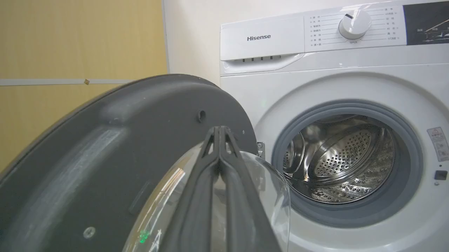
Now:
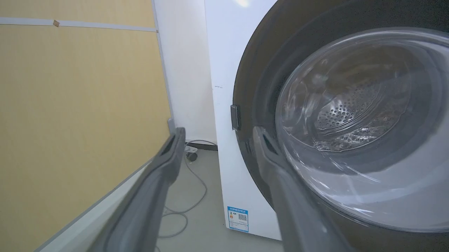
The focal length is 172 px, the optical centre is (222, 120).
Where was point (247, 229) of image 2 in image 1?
out of view
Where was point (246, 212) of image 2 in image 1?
out of view
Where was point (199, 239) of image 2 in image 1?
out of view
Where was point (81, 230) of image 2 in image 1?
out of view
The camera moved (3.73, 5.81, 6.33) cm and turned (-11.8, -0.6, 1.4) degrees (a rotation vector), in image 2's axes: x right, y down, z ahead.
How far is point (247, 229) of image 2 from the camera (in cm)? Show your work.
Match in image 1: out of view, so can't triangulate
Depth by eye ≈ 57.9 cm
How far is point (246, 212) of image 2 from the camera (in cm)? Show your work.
Match in image 1: out of view, so can't triangulate
Depth by eye ≈ 54.5 cm
